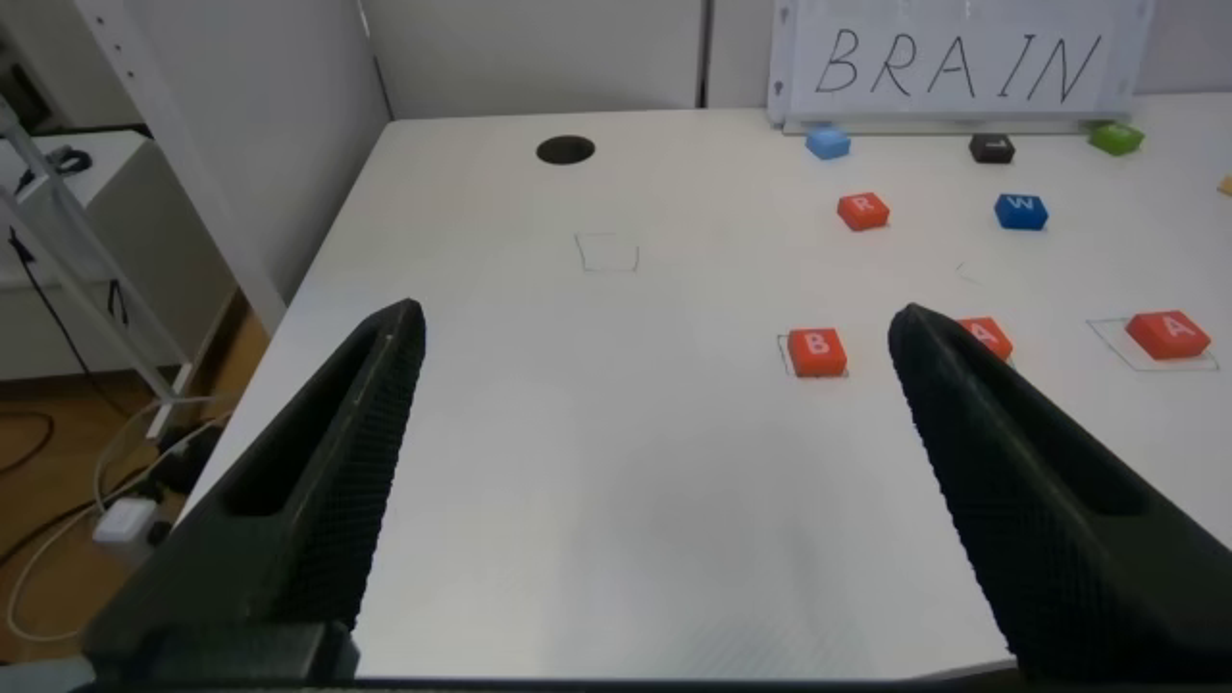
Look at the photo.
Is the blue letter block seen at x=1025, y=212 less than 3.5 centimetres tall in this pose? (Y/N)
Y
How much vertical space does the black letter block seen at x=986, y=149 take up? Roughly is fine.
2 centimetres
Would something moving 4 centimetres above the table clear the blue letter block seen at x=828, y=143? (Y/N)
Y
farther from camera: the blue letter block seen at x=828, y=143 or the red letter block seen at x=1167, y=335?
the blue letter block
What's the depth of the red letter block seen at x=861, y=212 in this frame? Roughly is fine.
50 centimetres
